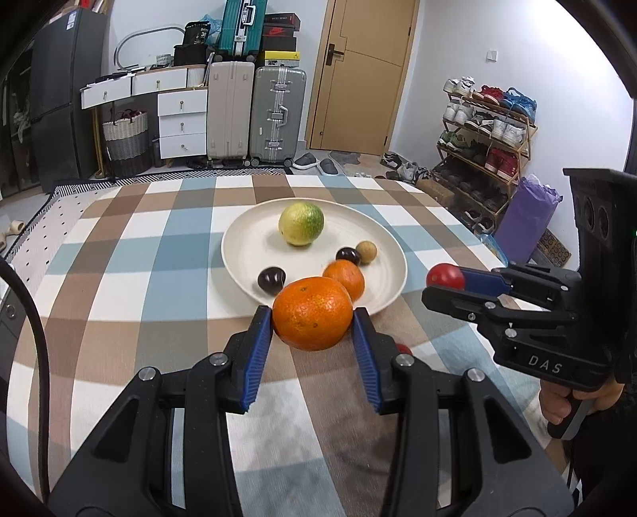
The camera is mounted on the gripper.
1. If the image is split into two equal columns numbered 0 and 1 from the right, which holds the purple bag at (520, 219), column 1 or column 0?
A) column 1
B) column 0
B)
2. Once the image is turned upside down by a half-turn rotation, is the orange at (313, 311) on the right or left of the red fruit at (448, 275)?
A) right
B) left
A)
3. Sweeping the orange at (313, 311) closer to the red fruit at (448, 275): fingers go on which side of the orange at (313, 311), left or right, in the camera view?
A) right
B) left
B)
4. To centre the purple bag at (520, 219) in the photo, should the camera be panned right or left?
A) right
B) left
A)
